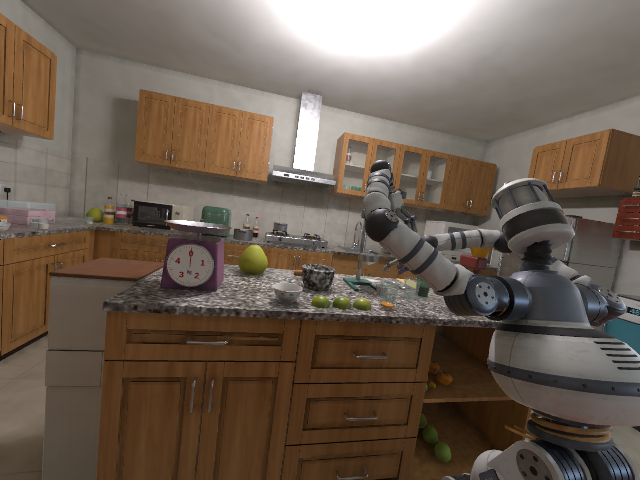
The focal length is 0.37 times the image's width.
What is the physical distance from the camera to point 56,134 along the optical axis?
249.3 cm

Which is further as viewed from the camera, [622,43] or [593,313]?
[622,43]

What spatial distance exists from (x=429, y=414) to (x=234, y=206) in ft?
8.950

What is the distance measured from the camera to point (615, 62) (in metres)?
1.860

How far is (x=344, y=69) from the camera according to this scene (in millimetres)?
2378

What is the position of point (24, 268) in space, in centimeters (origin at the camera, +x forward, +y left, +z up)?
(164.5, 191.5, -18.5)

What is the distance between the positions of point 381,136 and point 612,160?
216.1cm

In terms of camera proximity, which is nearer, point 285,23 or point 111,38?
point 285,23

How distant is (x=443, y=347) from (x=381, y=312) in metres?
0.923

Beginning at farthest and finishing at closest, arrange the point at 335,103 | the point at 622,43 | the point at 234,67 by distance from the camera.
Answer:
the point at 335,103 > the point at 234,67 > the point at 622,43

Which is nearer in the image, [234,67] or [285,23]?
[285,23]

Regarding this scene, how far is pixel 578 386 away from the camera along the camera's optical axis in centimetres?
50.4

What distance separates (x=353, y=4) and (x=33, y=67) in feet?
7.623

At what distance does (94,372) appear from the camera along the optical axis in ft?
3.182

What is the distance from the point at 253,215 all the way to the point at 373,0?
228.3 centimetres

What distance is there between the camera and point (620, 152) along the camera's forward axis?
2057 millimetres

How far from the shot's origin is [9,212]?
1832 millimetres

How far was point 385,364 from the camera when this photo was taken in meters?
0.997

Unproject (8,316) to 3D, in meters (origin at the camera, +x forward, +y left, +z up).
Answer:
(1.575, 1.932, -0.475)

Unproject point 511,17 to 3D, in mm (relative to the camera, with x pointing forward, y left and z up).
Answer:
(1602, -1209, 1404)

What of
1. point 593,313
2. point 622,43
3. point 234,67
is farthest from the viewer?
point 234,67

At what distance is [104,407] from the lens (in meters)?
0.796

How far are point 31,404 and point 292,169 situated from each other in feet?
8.349
